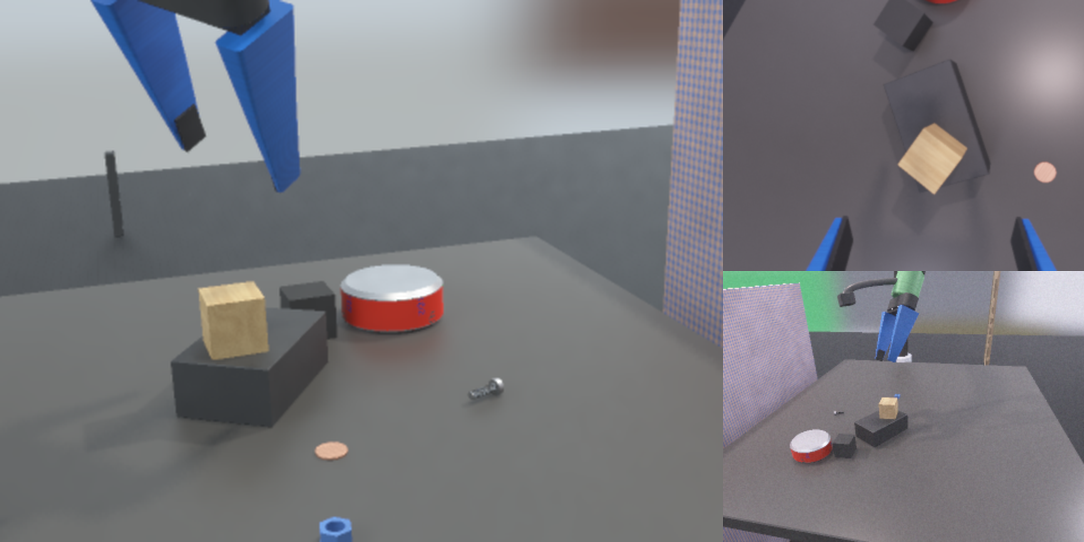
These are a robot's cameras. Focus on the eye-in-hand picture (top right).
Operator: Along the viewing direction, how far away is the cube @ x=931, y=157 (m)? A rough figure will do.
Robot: 0.22 m
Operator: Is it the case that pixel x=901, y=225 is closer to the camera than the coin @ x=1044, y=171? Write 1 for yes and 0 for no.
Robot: 0
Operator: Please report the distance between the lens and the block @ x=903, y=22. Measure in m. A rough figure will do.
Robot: 0.26 m
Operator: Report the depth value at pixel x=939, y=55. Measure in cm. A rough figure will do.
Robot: 29 cm
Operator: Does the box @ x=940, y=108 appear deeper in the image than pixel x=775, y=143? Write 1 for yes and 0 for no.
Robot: 0
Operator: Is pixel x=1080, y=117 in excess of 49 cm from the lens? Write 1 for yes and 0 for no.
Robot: 0
